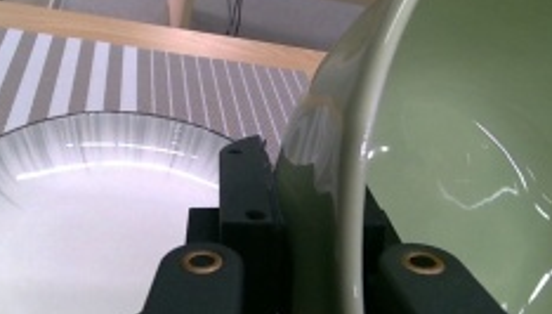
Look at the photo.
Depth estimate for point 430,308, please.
It's roughly 0.063m from the lens.
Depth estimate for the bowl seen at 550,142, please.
It's roughly 0.173m from the lens.
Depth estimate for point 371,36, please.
It's roughly 0.078m from the lens.
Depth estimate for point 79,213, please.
It's roughly 0.257m from the lens.
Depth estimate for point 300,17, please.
It's roughly 2.052m from the lens.
